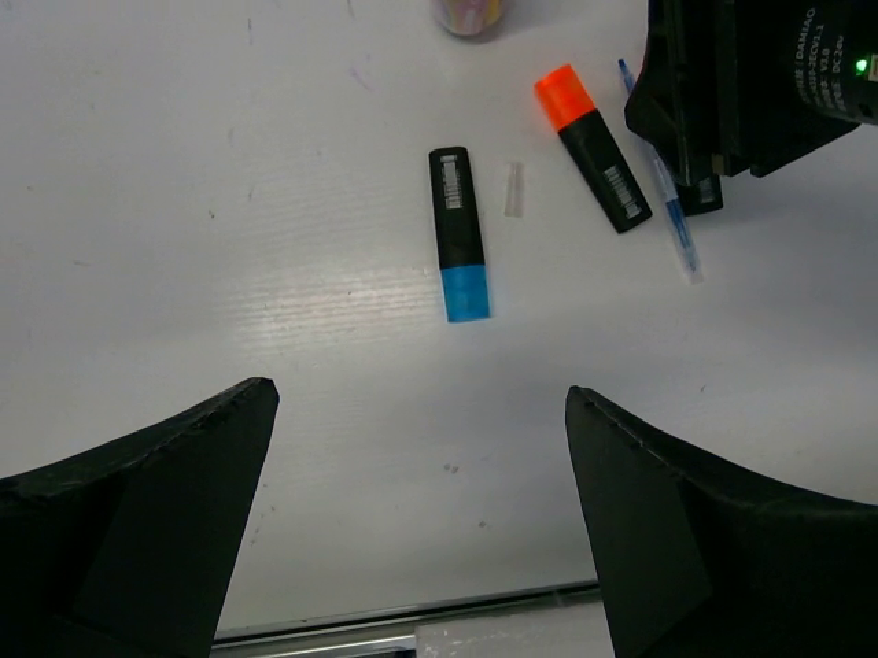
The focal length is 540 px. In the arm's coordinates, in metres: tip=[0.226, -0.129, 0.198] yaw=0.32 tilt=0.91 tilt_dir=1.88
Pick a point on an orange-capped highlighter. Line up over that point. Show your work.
Orange-capped highlighter: at (571, 110)
Where the gripper would land: (424, 368)
Error right in the image ≈ 0.084 m
Error up in the image ≈ 0.153 m
Image right, in the arm's axes = (cos(yaw), sin(yaw)) = (cos(0.32), sin(0.32)) = (0.949, 0.315)
Image up, in the arm's axes = (-sin(yaw), cos(yaw)) = (-0.315, 0.949)
Move = error right * image right + error up * image up = 0.084 * (0.949, 0.315) + 0.153 * (-0.315, 0.949) = (0.032, 0.172) m
Goal = tip + move = (0.226, -0.129) + (0.032, 0.172) = (0.258, 0.043) m
Length of the move = sqrt(0.032^2 + 0.172^2) = 0.175 m
Lined up before the move (within 0.02 m)? 0.175 >= 0.02, so no
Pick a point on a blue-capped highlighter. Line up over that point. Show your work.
Blue-capped highlighter: at (456, 211)
Where the gripper would land: (424, 368)
Error right in the image ≈ 0.017 m
Error up in the image ≈ 0.093 m
Image right, in the arm's axes = (cos(yaw), sin(yaw)) = (cos(0.32), sin(0.32)) = (0.949, 0.315)
Image up, in the arm's axes = (-sin(yaw), cos(yaw)) = (-0.315, 0.949)
Move = error right * image right + error up * image up = 0.017 * (0.949, 0.315) + 0.093 * (-0.315, 0.949) = (-0.013, 0.094) m
Goal = tip + move = (0.226, -0.129) + (-0.013, 0.094) = (0.213, -0.035) m
Length of the move = sqrt((-0.013)^2 + 0.094^2) = 0.095 m
Lined up before the move (within 0.02 m)? 0.095 >= 0.02, so no
